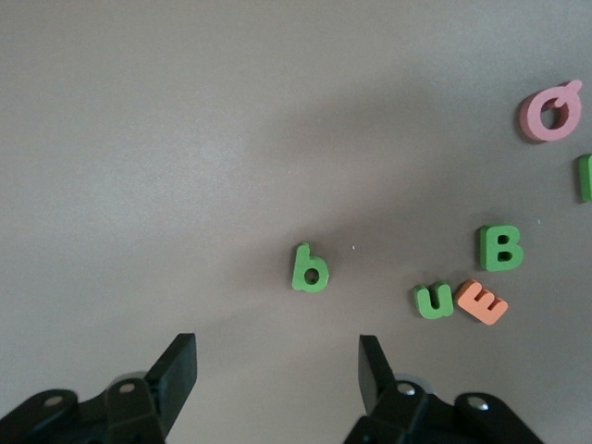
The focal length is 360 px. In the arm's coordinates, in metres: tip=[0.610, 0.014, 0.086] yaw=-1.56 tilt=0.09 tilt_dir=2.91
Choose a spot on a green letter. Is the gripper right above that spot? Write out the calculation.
Green letter: pixel (311, 270)
Spot straight below the gripper: (287, 290)
Offset right in the image ~ 0.017 m
Offset up in the image ~ 0.015 m
Image right, in the arm's axes = (cos(yaw), sin(yaw)) = (cos(-1.56), sin(-1.56)) = (0.011, -1.000)
Image up, in the arm's axes = (-sin(yaw), cos(yaw)) = (1.000, 0.011)
Move = offset right * image right + offset up * image up = 0.017 * (0.011, -1.000) + 0.015 * (1.000, 0.011) = (0.015, -0.017) m
Target = tip + move = (0.610, 0.014) + (0.015, -0.017) = (0.625, -0.003) m
Distance to move = sqrt(0.015**2 + (-0.017)**2) = 0.023 m
Lined up (within 0.02 m)? 0.023 >= 0.02, so no
